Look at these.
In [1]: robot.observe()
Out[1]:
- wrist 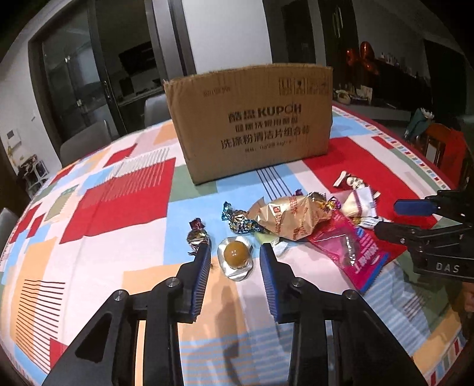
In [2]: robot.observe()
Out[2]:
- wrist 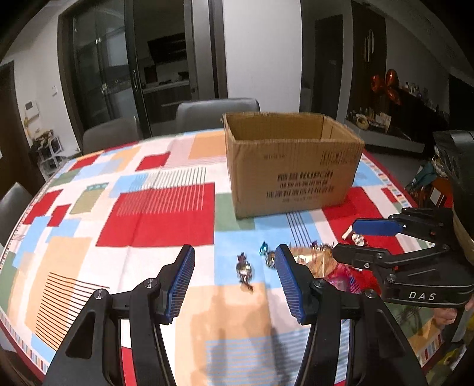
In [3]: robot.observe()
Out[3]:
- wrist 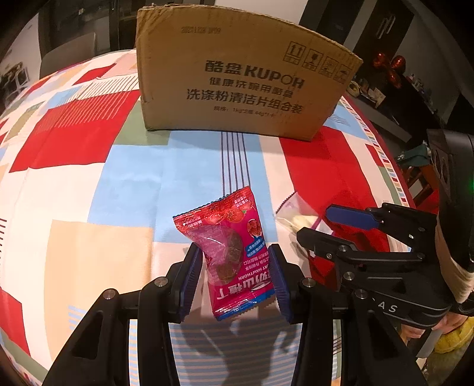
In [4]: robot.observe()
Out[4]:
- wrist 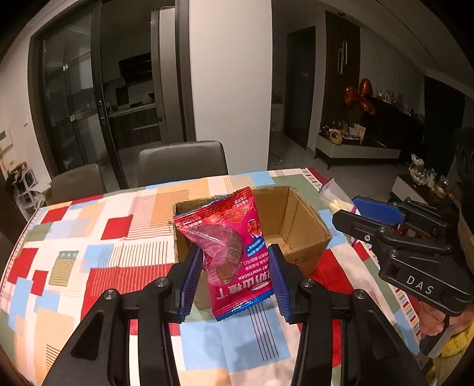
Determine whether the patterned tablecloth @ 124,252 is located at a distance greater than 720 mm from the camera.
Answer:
no
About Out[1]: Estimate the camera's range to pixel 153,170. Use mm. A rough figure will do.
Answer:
339 mm
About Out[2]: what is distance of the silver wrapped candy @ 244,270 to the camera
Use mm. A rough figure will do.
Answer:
244 mm
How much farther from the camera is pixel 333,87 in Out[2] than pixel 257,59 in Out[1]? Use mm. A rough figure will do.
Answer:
1111 mm
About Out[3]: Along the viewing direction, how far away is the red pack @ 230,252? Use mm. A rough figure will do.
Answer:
107 mm
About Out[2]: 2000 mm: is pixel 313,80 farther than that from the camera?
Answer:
yes
